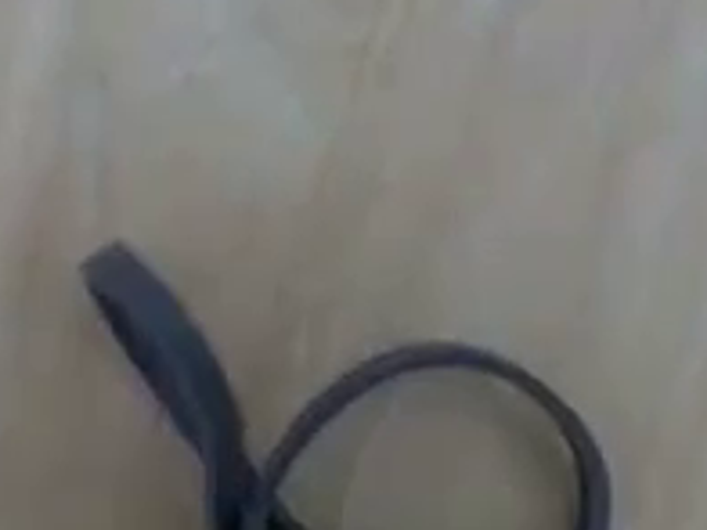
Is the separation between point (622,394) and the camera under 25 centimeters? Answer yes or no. Yes.
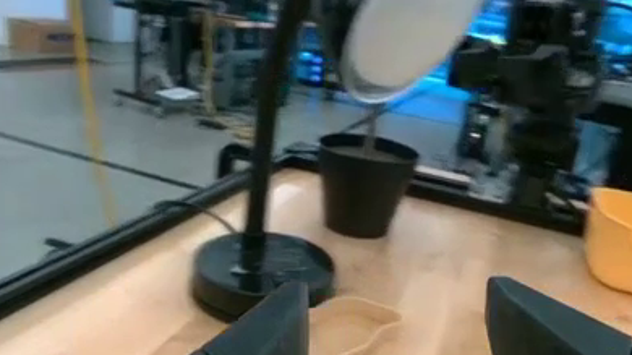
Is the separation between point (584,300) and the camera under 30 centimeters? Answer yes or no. No.
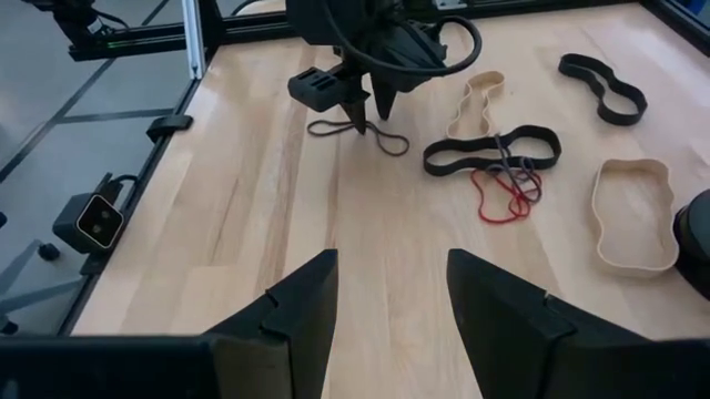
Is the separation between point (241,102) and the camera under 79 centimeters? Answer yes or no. Yes.
